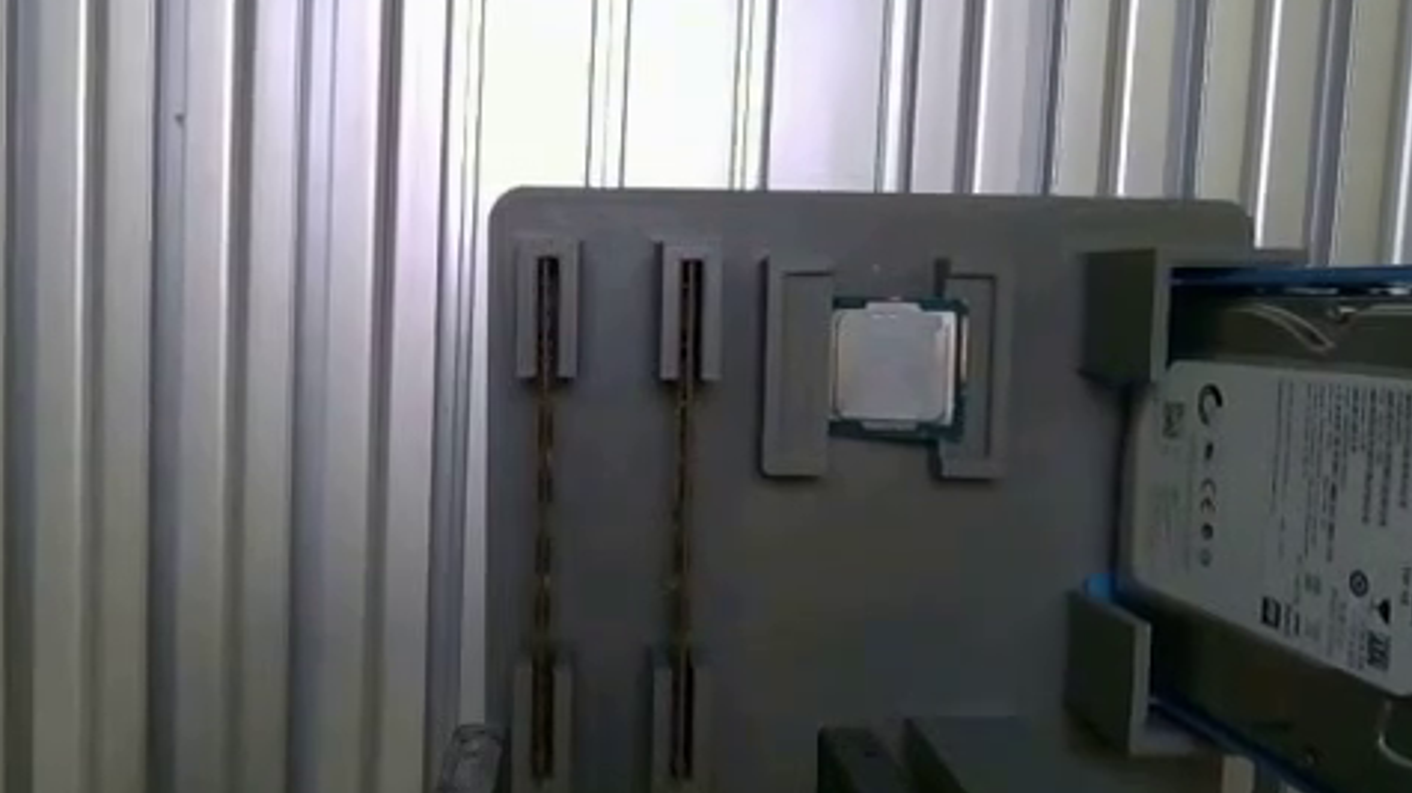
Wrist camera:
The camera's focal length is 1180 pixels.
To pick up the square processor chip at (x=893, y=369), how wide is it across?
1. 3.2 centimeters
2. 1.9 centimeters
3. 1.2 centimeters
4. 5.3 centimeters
1.
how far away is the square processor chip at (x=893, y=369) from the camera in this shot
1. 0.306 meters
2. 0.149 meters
1.
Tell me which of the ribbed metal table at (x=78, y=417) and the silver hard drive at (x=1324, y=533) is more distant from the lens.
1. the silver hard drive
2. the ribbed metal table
2.
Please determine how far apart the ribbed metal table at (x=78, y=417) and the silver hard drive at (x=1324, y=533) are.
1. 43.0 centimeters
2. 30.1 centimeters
2.
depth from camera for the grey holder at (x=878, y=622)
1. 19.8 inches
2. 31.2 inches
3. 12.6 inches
3.
